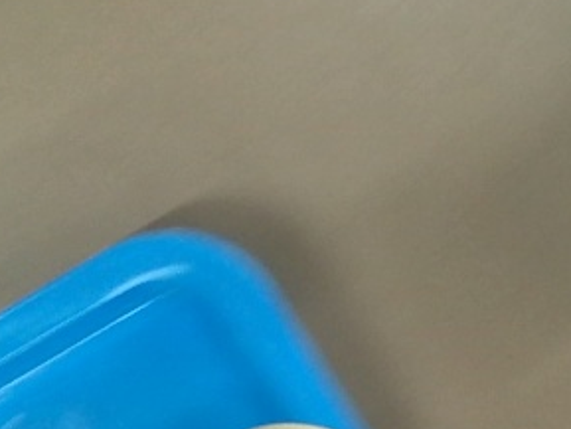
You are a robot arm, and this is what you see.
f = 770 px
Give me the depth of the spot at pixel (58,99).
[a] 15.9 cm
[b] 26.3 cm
[b] 26.3 cm
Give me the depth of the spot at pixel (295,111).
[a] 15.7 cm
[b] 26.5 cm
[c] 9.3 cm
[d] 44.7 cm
[b] 26.5 cm
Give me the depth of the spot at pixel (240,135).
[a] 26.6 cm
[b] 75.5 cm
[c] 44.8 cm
[a] 26.6 cm
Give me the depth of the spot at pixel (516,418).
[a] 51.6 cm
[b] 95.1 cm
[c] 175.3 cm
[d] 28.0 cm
[d] 28.0 cm
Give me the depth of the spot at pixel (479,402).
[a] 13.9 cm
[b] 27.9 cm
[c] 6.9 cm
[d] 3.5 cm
[b] 27.9 cm
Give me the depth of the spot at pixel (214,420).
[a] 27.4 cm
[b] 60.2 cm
[a] 27.4 cm
